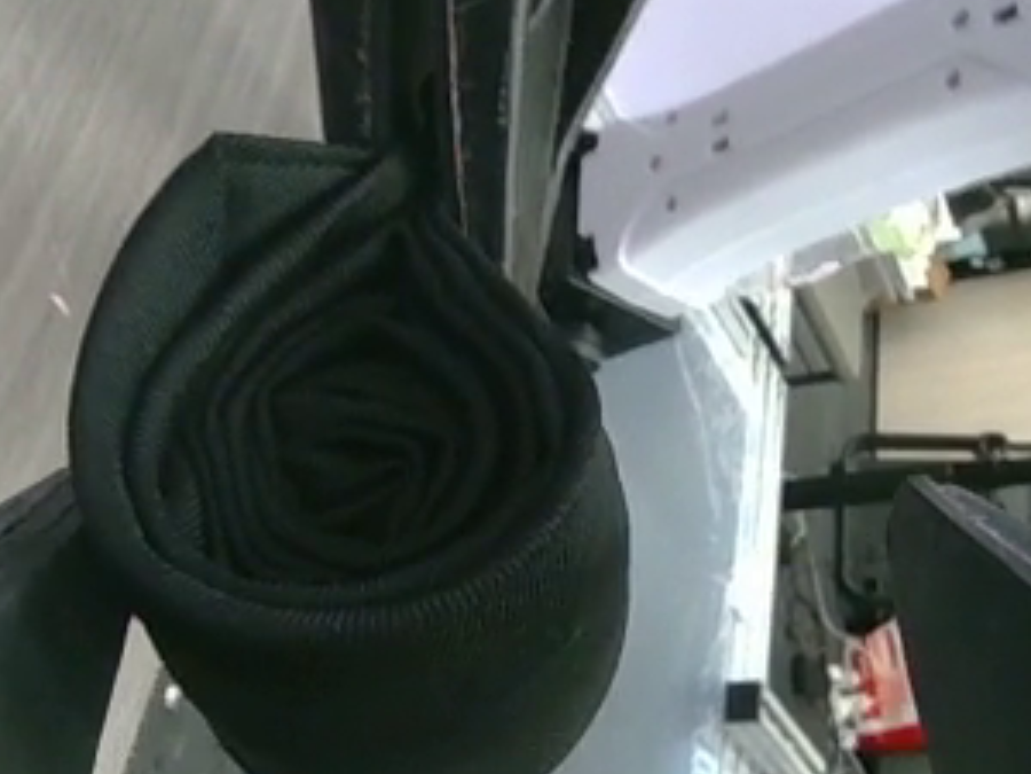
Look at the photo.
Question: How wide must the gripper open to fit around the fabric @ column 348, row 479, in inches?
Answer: 2.7 inches.

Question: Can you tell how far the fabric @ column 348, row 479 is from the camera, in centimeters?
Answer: 13.5 centimeters.

